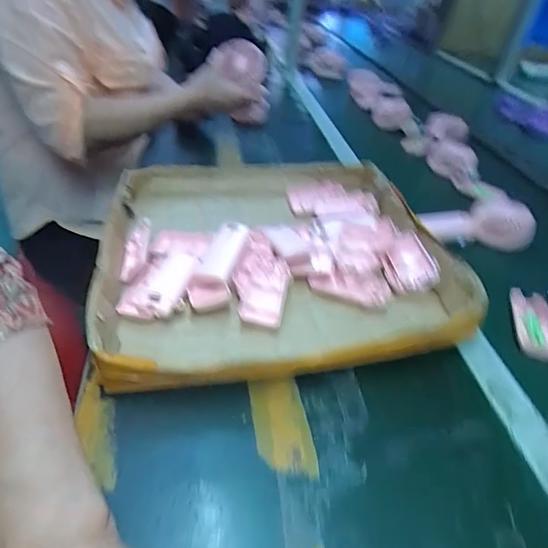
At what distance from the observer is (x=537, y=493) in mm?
329

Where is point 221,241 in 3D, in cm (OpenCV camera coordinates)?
(-6.7, -4.1, 50.5)

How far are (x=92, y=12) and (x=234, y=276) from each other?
51.9 cm

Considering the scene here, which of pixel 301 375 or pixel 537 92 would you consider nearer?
pixel 301 375

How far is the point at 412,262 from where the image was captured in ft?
1.71

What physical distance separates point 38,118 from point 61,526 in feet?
1.99

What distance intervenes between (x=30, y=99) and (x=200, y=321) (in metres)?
0.47

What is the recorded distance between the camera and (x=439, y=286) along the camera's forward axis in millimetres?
463

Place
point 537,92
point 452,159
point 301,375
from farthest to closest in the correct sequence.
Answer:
1. point 537,92
2. point 452,159
3. point 301,375

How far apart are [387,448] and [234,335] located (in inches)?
7.33

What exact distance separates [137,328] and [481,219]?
1.791 feet

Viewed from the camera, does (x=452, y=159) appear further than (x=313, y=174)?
Yes

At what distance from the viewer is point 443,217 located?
647mm

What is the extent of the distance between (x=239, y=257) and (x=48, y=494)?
1.062ft

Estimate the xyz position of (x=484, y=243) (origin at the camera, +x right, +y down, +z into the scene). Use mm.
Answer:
(336, -49, 627)

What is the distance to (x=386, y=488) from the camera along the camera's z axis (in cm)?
32.7

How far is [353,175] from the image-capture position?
64.5 centimetres

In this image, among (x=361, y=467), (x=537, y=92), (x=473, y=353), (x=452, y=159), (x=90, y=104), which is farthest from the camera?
(x=537, y=92)

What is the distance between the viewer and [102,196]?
78.2 centimetres

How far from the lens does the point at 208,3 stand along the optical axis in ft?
4.81

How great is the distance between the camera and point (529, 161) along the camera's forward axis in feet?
4.03

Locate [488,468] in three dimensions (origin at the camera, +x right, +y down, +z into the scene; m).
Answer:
(0.185, 0.168, 0.340)

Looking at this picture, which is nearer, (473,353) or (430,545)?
(430,545)
